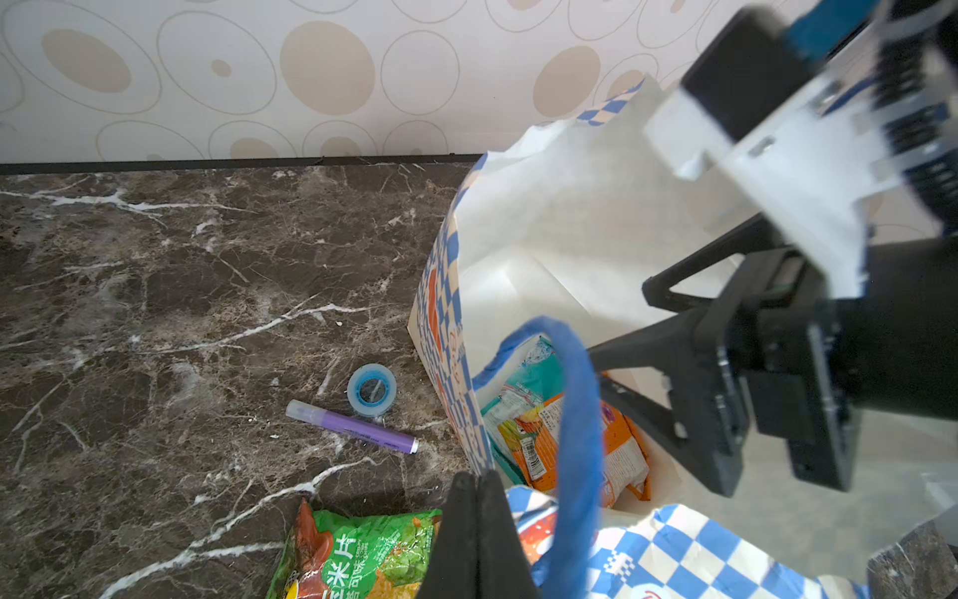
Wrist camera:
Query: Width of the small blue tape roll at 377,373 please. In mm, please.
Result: 49 mm
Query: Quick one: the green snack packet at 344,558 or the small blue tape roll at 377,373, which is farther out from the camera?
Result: the small blue tape roll
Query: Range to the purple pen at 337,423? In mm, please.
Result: 331 mm
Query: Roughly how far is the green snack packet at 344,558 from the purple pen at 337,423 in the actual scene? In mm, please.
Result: 106 mm
